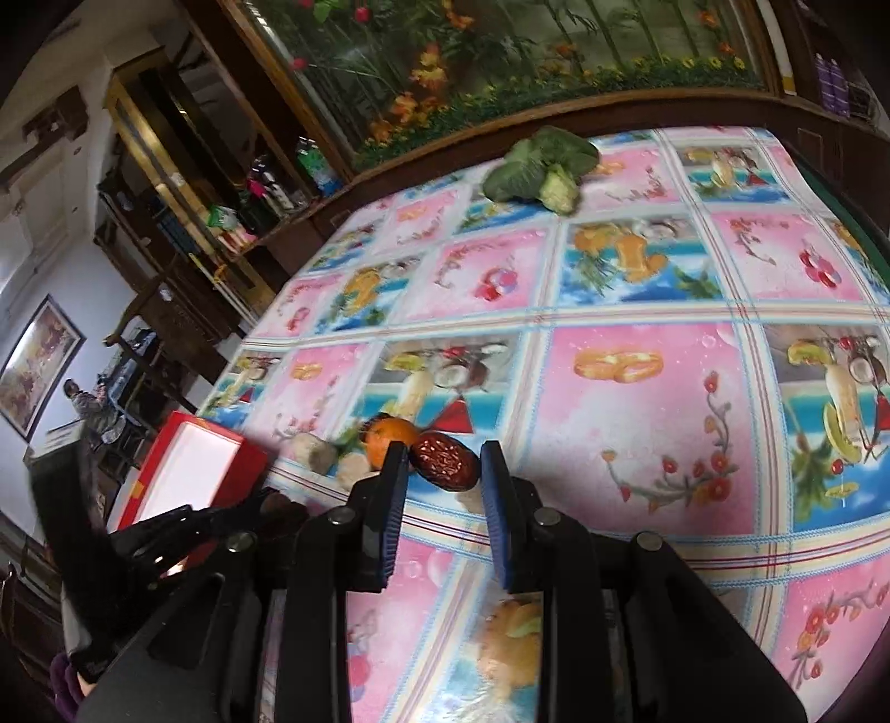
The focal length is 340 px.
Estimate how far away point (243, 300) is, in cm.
201.7
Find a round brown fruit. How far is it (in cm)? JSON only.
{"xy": [440, 457], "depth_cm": 12.1}
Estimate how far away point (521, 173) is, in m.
0.318
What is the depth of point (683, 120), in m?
0.664
